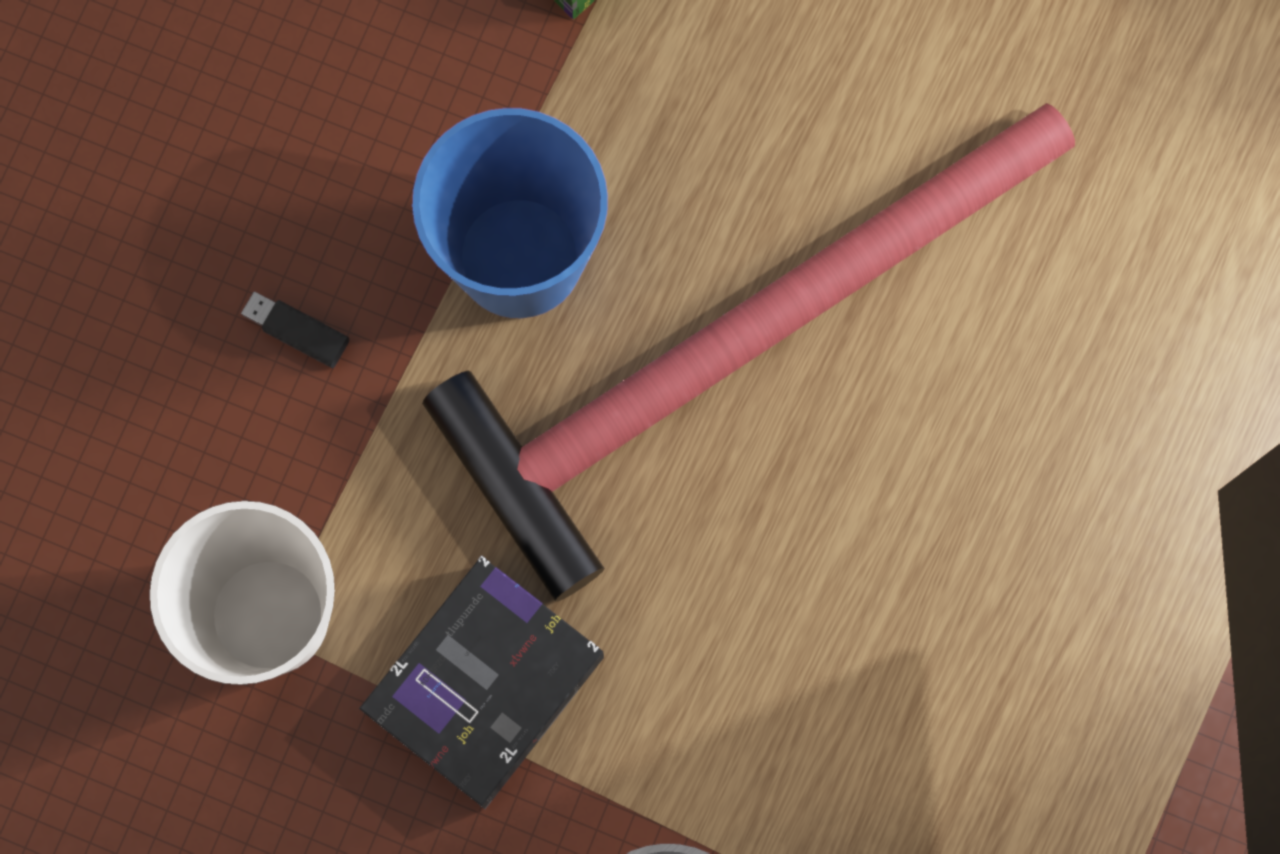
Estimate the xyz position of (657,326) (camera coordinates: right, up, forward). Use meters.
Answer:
(0.008, 0.047, 1.143)

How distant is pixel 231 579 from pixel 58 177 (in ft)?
0.694

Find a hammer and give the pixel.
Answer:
(712,353)

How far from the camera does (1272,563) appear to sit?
906 mm

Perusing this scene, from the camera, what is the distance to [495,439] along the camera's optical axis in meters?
1.106

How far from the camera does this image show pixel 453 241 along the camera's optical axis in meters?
1.128

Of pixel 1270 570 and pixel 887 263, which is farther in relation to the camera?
pixel 887 263

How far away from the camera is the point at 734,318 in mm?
1120

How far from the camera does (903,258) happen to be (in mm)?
1135

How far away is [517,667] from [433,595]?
0.060m

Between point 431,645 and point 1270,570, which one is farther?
point 431,645

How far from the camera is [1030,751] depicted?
1.103 metres

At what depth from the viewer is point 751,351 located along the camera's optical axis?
112.0 centimetres

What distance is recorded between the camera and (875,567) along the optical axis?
1120 millimetres

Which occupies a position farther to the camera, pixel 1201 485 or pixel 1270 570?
pixel 1201 485

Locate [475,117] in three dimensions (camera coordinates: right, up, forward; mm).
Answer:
(-72, 135, 1070)

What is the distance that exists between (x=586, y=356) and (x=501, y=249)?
64mm

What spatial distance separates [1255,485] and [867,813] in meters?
0.263
